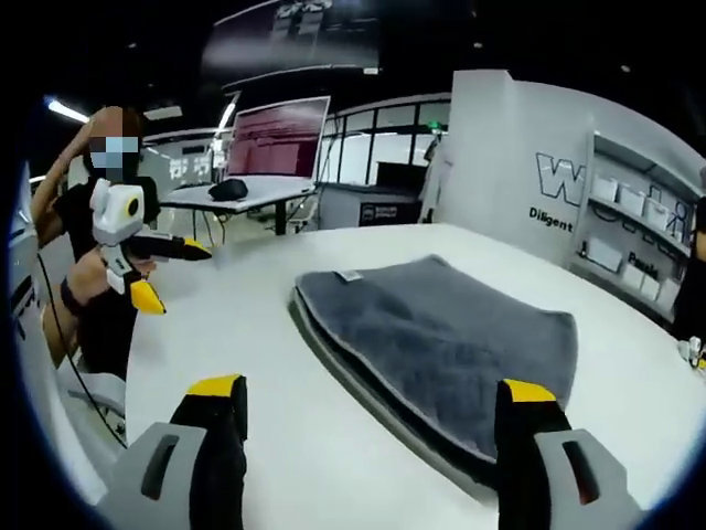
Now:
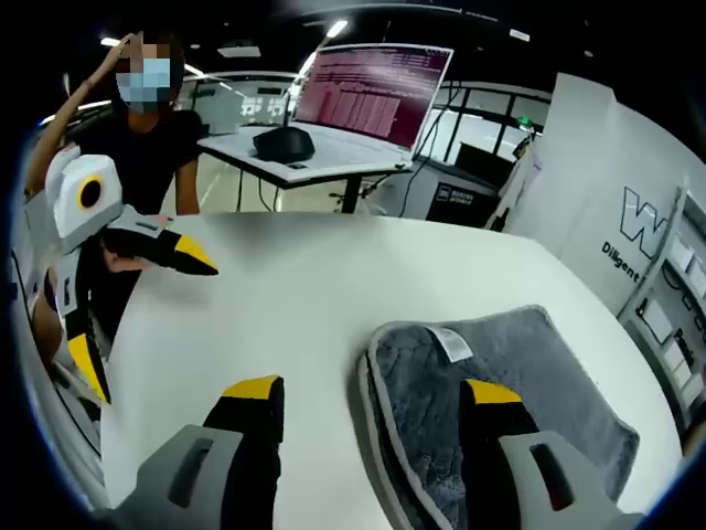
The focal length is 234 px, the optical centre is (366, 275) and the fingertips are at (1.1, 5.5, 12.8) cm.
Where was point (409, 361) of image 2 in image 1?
[322, 285]
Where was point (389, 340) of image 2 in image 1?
[307, 278]
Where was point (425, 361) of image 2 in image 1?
[332, 284]
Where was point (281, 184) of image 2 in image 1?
[233, 212]
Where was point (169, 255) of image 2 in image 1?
[179, 250]
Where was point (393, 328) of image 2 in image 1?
[308, 274]
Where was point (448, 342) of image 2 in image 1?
[346, 274]
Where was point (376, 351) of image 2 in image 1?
[301, 283]
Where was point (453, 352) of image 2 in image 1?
[349, 277]
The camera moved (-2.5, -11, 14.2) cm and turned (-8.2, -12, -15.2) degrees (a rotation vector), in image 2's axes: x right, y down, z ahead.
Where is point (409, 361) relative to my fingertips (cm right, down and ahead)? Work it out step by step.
Same point in image 1: (322, 285)
Lens distortion: small
With the camera's turn undone = (322, 285) rotated by (8.2, 12, 15.2) degrees = (374, 246)
Disparity in y = 246 - 361 = -115 px
Pixels from centre = 246 - 275 = -29 px
Depth = (focal length * move down - pixels from centre * move ahead) / disparity = (234 * (-11) - (-29) * 14.2) / (-115) = (-2574 - (-411.8)) / (-115) = -2162.2 / (-115) = 18.8 cm
Right of the camera ≈ 3.7 cm
Down from the camera ≈ 7.4 cm
From the fingertips = (right, down, depth) - fingertips = (3.7, 7.4, 18.8) - (1.1, 5.5, 12.8) = (2.6, 1.9, 6.0) cm
Between the fingers? no
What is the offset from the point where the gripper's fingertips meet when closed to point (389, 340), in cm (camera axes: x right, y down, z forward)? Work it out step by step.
Same point in image 1: (307, 278)
Lens distortion: small
With the camera's turn undone = (307, 278) rotated by (8.2, 12, 15.2) degrees = (362, 236)
Disparity in y = 236 - 340 = -104 px
Pixels from centre = 236 - 275 = -39 px
Depth = (focal length * move down - pixels from centre * move ahead) / disparity = (234 * (-11) - (-39) * 14.2) / (-104) = (-2574 - (-553.8)) / (-104) = -2020.2 / (-104) = 19.4 cm
Right of the camera ≈ 2.0 cm
Down from the camera ≈ 5.6 cm
From the fingertips = (right, down, depth) - fingertips = (2.0, 5.6, 19.4) - (1.1, 5.5, 12.8) = (0.9, 0.1, 6.6) cm
Between the fingers? no
